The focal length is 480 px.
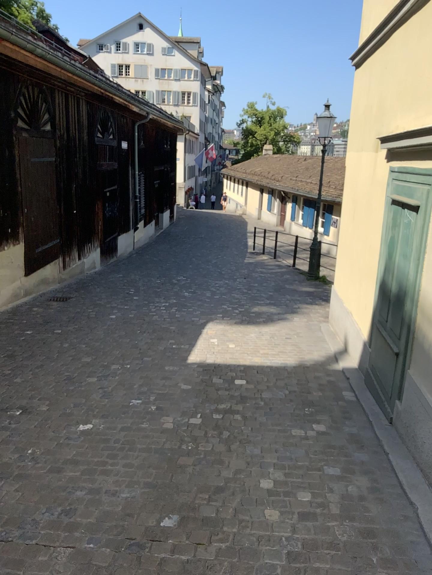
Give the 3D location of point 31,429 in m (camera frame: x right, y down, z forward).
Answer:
(-1.35, 1.04, 3.50)

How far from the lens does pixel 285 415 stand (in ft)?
12.4

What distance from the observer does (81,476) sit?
112 inches

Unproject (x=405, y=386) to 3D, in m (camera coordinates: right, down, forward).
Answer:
(1.27, 0.68, 3.24)

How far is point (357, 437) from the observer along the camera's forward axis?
3.37 m

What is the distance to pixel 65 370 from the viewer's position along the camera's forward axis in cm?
474

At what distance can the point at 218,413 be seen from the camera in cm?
381

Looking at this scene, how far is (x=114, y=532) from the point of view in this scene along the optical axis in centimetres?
233

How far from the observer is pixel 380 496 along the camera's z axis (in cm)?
267

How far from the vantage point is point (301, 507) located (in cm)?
255

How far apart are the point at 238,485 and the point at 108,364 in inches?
100

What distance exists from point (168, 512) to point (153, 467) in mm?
473

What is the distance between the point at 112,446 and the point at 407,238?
2530 millimetres

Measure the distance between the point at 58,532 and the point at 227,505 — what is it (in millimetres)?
856

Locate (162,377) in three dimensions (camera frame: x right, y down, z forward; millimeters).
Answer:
(-528, 882, 4629)

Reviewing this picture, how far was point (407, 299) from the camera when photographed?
11.0 ft

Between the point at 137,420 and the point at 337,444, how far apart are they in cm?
148
